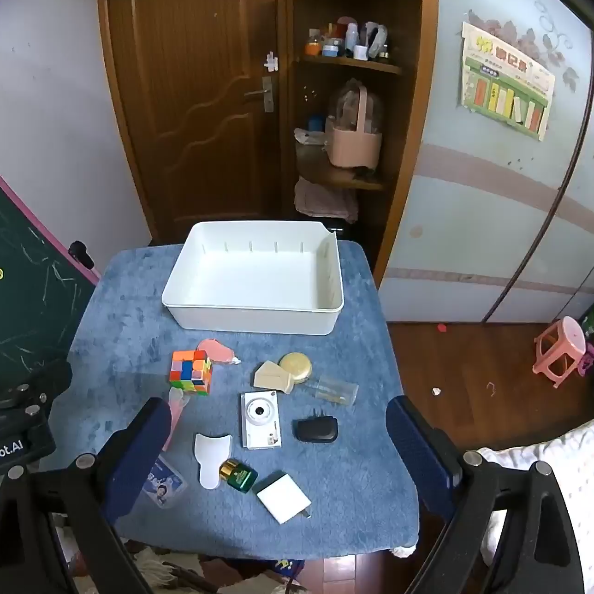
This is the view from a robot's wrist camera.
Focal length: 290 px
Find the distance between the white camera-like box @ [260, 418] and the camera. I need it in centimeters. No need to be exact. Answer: Approx. 40 centimeters.
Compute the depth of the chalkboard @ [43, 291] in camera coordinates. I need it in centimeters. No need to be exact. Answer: Approx. 56 centimeters.
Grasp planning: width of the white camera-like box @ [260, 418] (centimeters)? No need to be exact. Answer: Approx. 5 centimeters.
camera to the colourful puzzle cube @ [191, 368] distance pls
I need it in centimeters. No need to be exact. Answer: Approx. 42 centimeters.
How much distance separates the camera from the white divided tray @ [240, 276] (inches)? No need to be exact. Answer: Approx. 24 inches.
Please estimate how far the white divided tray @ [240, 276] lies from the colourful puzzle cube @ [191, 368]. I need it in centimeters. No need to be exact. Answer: Approx. 25 centimeters.
